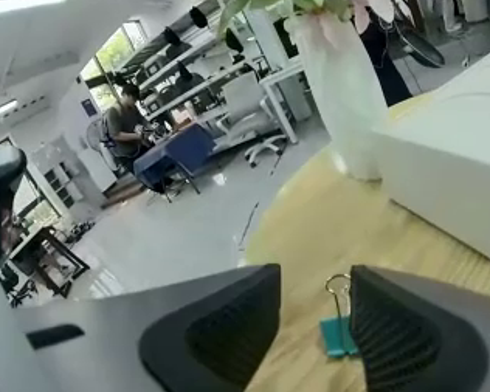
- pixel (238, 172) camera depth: 2.548 m.
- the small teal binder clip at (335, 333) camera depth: 0.134 m.
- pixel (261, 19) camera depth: 2.345 m.
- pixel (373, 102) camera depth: 0.182 m.
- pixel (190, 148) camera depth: 2.567 m.
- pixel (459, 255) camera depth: 0.120 m.
